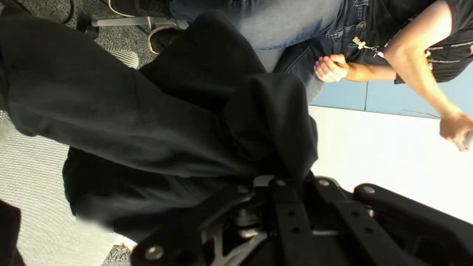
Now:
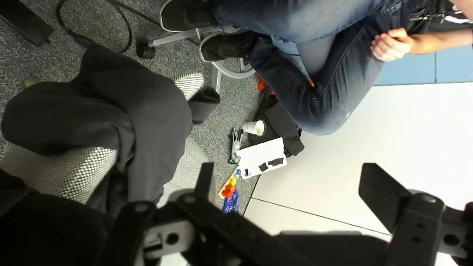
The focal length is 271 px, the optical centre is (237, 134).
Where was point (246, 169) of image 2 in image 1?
hidden
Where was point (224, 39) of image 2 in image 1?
[176, 33]
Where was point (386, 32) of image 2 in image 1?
[329, 56]
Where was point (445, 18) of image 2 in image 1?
[377, 53]
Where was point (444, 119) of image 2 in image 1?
[368, 143]
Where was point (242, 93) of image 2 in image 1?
hidden
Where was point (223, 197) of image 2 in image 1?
hidden
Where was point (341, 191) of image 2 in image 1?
hidden
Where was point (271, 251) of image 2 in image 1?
on the gripper
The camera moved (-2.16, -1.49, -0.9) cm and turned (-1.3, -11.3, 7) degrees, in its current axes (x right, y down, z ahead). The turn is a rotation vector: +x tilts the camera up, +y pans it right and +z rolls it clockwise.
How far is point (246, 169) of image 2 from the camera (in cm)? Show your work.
Same point in image 1: hidden, so can't triangulate
Estimated depth ≈ 169.5 cm
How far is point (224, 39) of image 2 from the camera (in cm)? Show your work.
Same point in image 1: (176, 33)
Lens distortion: small
Corrected for the turn = (176, 33) rotated by (1.3, 11.3, -7) degrees = (218, 34)
Shift in x = 218 - 224 = -6 px, too small to triangulate
Estimated depth ≈ 103.8 cm
